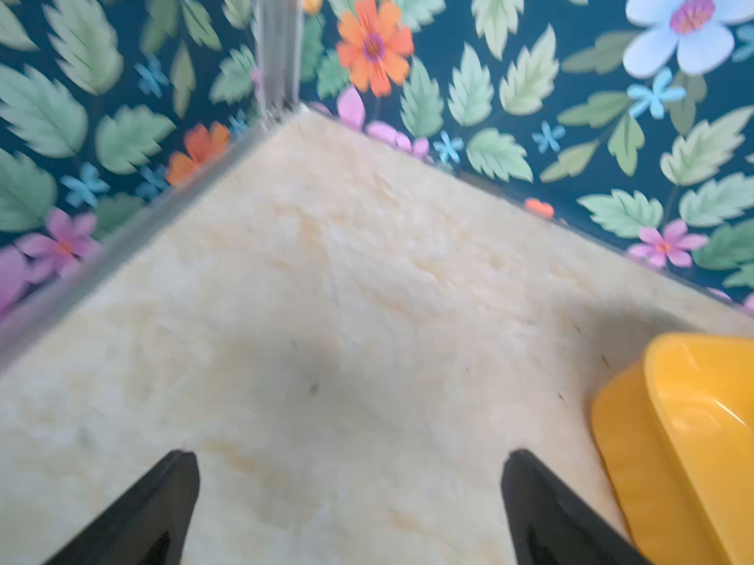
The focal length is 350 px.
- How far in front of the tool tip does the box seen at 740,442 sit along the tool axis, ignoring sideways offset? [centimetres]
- Approximately 12.1cm
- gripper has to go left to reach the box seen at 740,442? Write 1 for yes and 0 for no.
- 0
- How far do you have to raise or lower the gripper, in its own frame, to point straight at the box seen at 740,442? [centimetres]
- 14.7cm down
